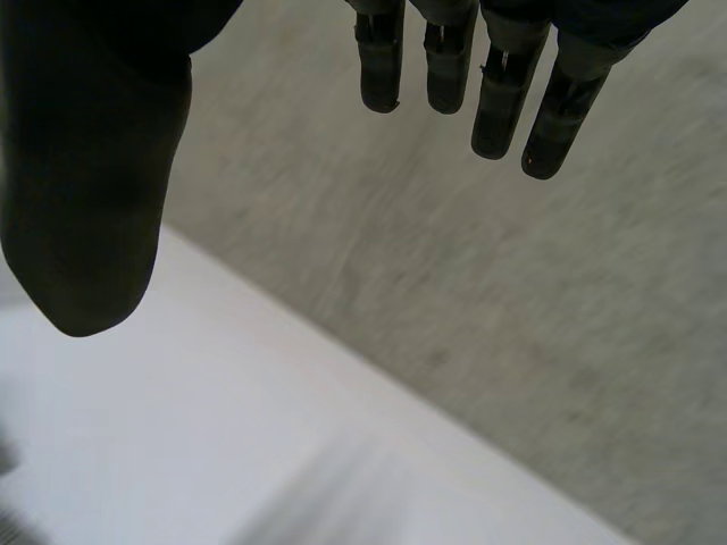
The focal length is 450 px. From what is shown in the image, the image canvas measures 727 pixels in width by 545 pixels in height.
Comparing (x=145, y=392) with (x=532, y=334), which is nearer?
(x=145, y=392)

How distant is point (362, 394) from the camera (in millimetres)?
628

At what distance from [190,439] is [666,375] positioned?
0.581 metres

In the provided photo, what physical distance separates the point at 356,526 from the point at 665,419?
17.43 inches

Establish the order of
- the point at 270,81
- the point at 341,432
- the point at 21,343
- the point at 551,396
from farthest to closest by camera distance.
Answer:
the point at 270,81 > the point at 551,396 > the point at 341,432 > the point at 21,343

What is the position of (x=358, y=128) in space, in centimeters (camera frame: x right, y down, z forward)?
(-0.2, -22.1, 70.7)

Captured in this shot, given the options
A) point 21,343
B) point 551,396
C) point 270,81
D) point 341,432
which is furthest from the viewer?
point 270,81

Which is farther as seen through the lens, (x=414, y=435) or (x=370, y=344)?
(x=370, y=344)

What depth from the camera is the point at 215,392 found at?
0.490m

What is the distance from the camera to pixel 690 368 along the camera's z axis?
1.860 ft

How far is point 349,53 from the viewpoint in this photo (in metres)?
0.702

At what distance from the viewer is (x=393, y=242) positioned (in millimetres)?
700

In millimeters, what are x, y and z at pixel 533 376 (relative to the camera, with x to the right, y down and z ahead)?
(248, 154, 638)

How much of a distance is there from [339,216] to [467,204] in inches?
8.09

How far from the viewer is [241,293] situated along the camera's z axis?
748 millimetres

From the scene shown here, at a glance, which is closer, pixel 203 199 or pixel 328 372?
pixel 328 372

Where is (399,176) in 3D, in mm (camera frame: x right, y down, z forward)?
(61, -142, 689)

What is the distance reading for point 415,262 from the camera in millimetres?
690

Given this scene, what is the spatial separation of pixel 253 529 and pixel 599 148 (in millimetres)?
592

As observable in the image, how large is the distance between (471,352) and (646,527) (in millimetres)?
321

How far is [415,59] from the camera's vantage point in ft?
2.181

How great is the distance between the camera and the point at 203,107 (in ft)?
2.670

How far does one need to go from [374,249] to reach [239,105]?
0.356m
